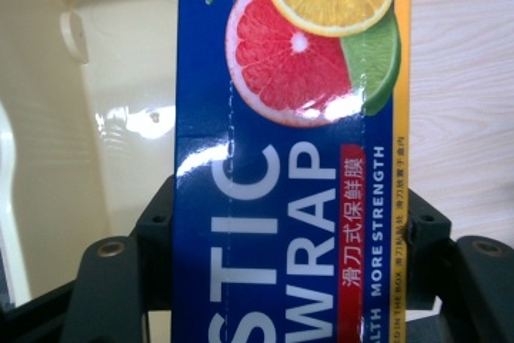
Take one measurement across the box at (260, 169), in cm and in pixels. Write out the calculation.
Actual span ≈ 5.4 cm
Opposite edges: (176, 169), (406, 171)
Span in pixels = √((406 - 176)² + (171 - 169)²) = 230 px
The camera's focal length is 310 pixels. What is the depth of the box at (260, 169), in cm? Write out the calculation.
Depth = focal length × actual span / span in pixels = 310 × 5.4 / 230 = 7.3 cm
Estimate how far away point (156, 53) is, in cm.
34.3
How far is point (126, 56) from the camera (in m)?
0.34
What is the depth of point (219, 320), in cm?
7.2
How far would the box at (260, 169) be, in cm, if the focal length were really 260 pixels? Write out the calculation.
Depth = focal length × actual span / span in pixels = 260 × 5.4 / 230 = 6.1 cm
